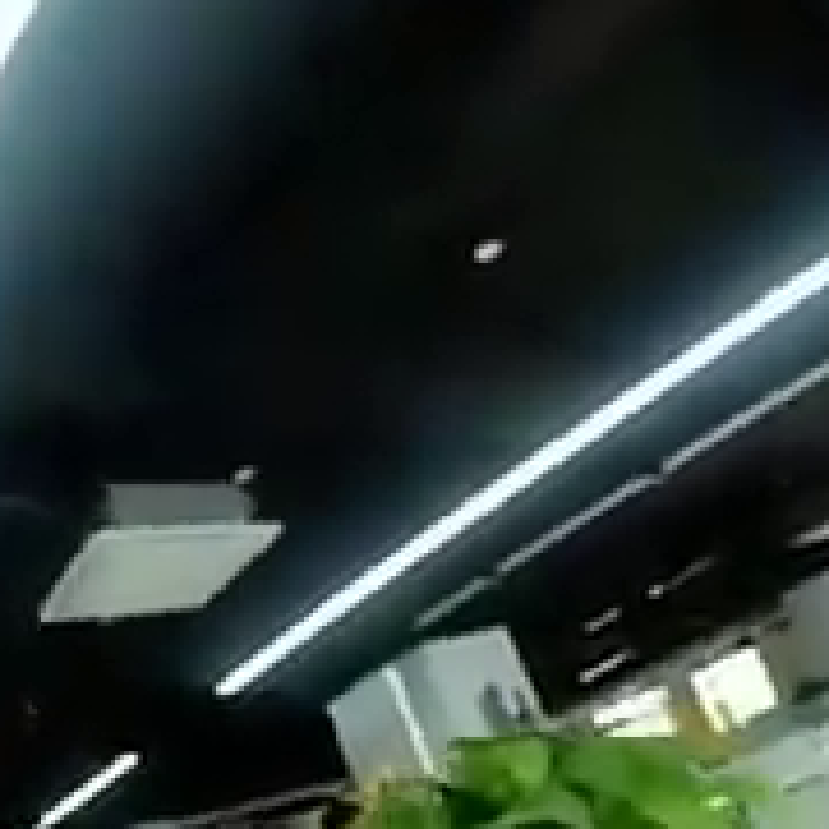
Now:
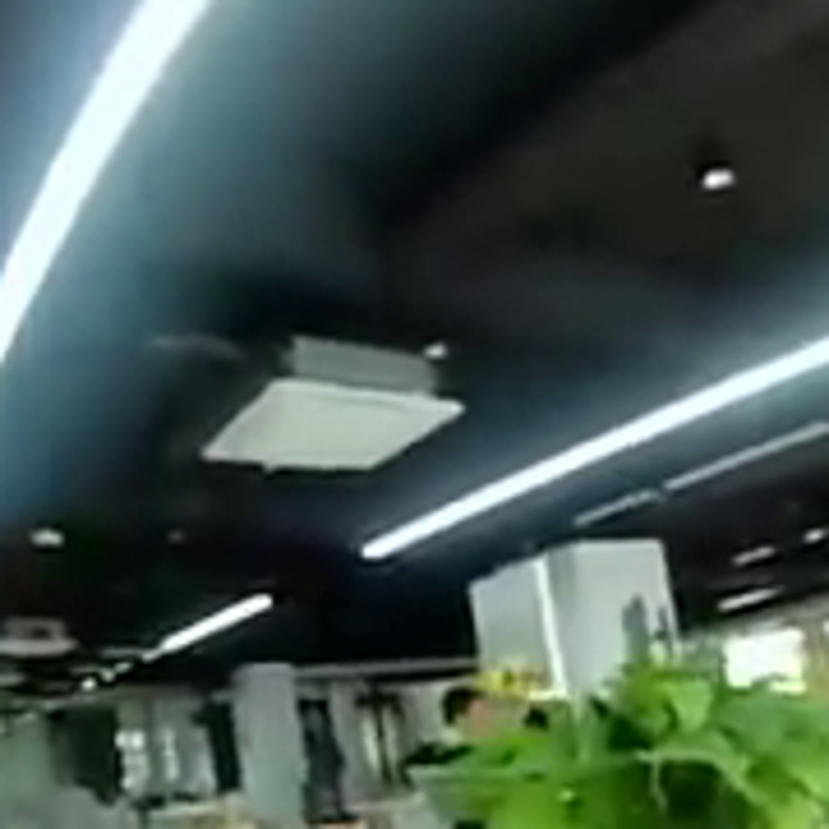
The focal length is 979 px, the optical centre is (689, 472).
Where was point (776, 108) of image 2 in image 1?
[534, 170]
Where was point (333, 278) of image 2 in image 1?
[133, 416]
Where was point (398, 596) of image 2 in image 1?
[261, 728]
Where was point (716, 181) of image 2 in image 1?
[487, 254]
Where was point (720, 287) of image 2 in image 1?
[513, 360]
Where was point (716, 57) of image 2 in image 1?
[469, 128]
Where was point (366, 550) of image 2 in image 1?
[219, 688]
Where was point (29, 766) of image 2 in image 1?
out of view
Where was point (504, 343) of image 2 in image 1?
[310, 454]
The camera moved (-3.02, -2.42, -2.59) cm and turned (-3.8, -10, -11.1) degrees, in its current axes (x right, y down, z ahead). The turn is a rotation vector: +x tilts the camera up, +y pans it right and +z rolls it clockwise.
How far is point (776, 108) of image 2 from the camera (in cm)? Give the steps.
Same point in image 1: (534, 170)
Lens distortion: too large to triangulate
Depth by eye ≈ 290.0 cm
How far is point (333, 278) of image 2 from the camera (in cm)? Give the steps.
Same point in image 1: (133, 416)
Lens distortion: too large to triangulate
Depth by eye ≈ 333.4 cm
